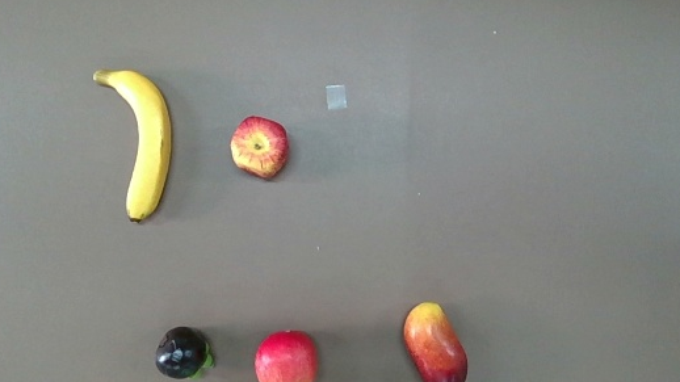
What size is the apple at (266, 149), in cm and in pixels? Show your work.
Real size ≈ 6.7 cm
Opposite edges: (233, 132), (286, 159)
Size in the image = √((286 − 233)² + (159 − 132)²) = 59 px
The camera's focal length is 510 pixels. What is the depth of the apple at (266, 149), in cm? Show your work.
Depth = focal length × real size ÷ size in the image = 510 × 6.7 ÷ 59 = 57.9 cm
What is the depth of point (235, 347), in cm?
66.3
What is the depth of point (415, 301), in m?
0.662
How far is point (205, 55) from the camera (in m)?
0.636
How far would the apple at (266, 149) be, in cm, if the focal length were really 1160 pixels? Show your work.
Depth = focal length × real size ÷ size in the image = 1160 × 6.7 ÷ 59 = 131.7 cm
